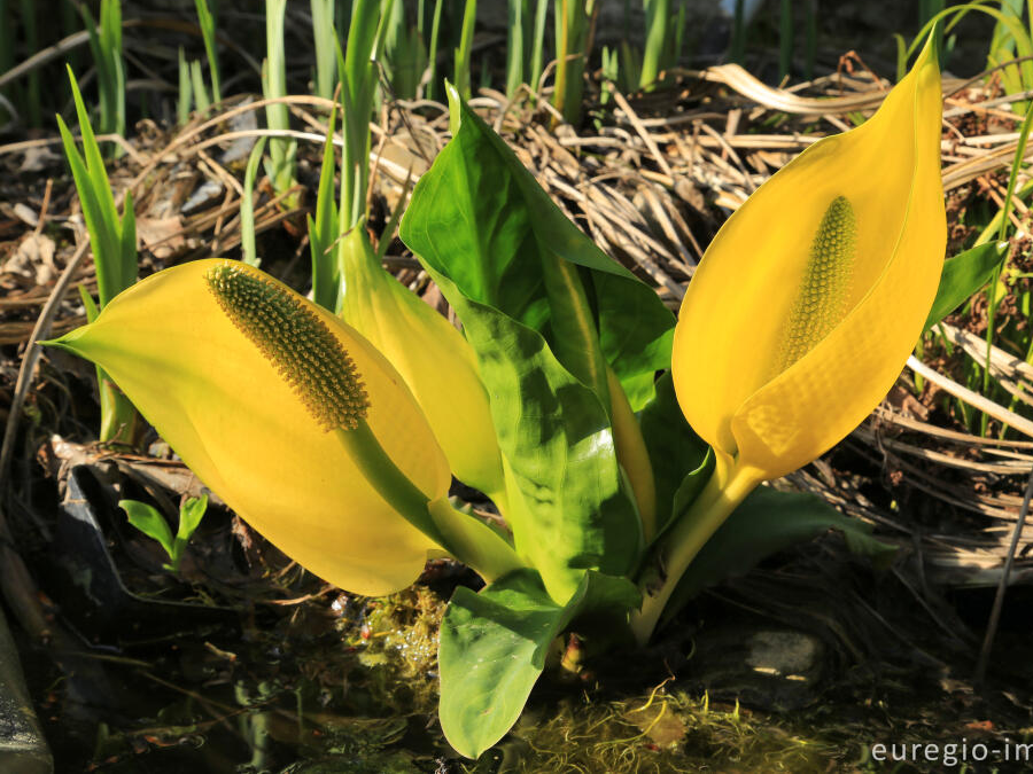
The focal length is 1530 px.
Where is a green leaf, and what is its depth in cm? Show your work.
Position in the image: (542, 348)
Edge pixels: (457, 98), (613, 573)
Apparent size = √((613 - 457)² + (573 - 98)²) = 500 px
Actual size ≈ 20.2 cm
Depth = focal length · actual size / apparent size = 1530 · 20.2 / 500 = 61.8 cm
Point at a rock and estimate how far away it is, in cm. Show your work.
Position in the image: (756, 666)
Edge pixels: (689, 663), (822, 670)
Apparent size = √((822 - 689)² + (670 - 663)²) = 133 px
Actual size ≈ 6.0 cm
Depth = focal length · actual size / apparent size = 1530 · 6.0 / 133 = 69.0 cm
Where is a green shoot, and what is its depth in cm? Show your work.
Position in the image: (103, 252)
Edge pixels: (71, 70), (125, 443)
Apparent size = √((125 - 71)² + (443 - 70)²) = 377 px
Actual size ≈ 18.8 cm
Depth = focal length · actual size / apparent size = 1530 · 18.8 / 377 = 76.3 cm
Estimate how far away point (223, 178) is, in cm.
100.9
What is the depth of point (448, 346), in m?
0.648
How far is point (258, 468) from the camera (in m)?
0.584
